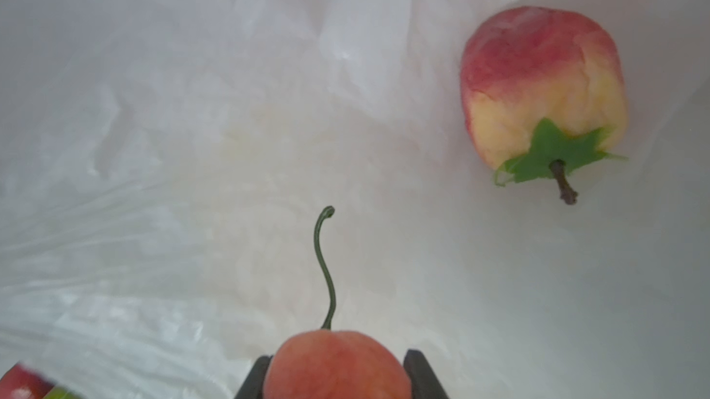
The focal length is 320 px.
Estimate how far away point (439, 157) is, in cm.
16.7
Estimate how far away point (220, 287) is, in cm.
22.7
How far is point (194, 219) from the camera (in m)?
0.239
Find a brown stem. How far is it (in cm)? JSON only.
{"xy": [556, 166], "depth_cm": 11.4}
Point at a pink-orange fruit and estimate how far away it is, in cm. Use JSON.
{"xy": [544, 91], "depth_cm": 11.0}
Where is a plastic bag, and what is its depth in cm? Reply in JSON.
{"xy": [130, 73], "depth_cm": 27.1}
